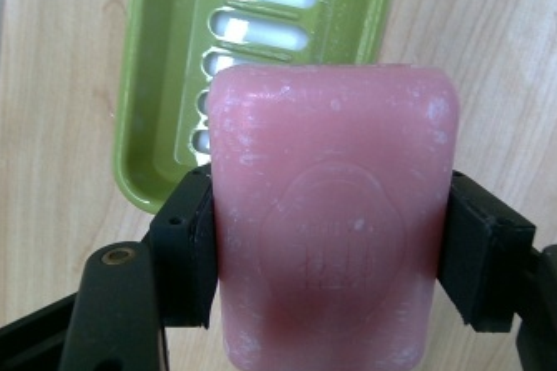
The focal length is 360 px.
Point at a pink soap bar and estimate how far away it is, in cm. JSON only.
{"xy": [333, 135], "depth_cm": 6.6}
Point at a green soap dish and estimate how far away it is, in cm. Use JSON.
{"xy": [203, 29], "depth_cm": 15.5}
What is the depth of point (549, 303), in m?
0.060
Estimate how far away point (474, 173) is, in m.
0.174
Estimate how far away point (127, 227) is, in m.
0.188
